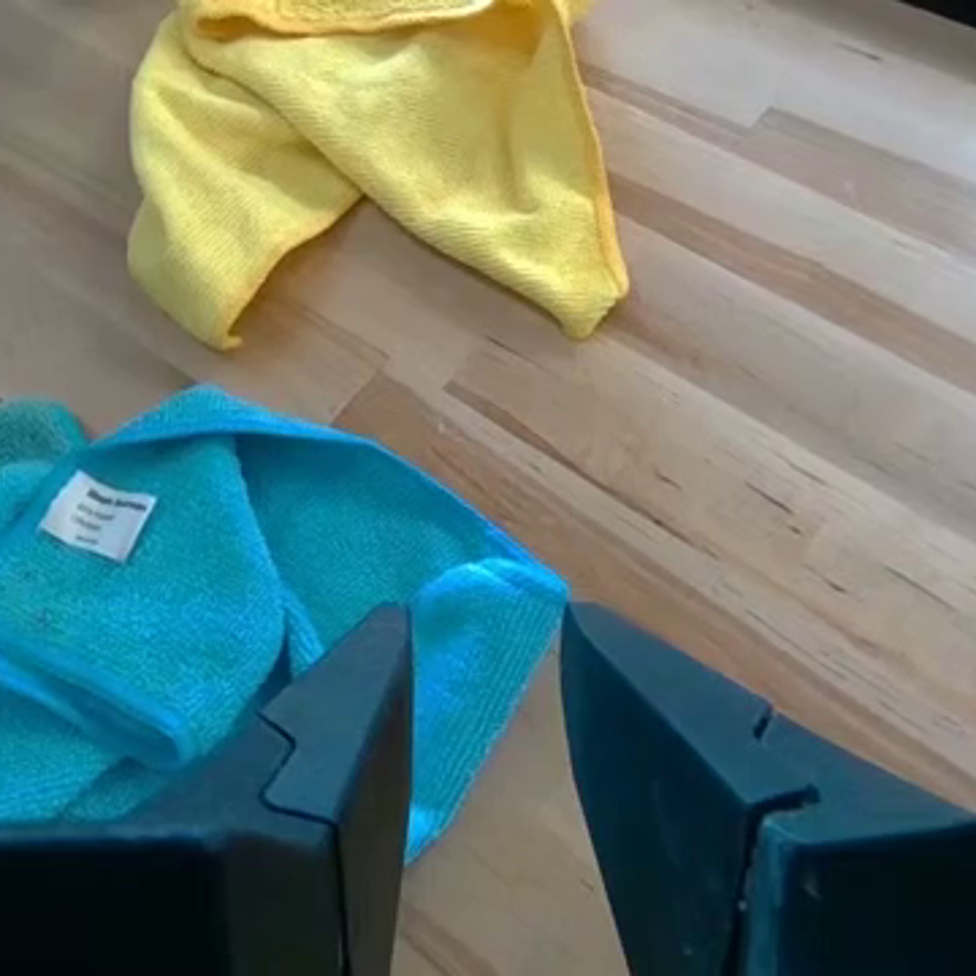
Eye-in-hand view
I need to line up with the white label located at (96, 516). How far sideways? left 10.3 cm
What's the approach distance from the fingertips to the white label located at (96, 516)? 13.7 cm
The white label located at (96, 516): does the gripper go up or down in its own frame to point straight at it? down
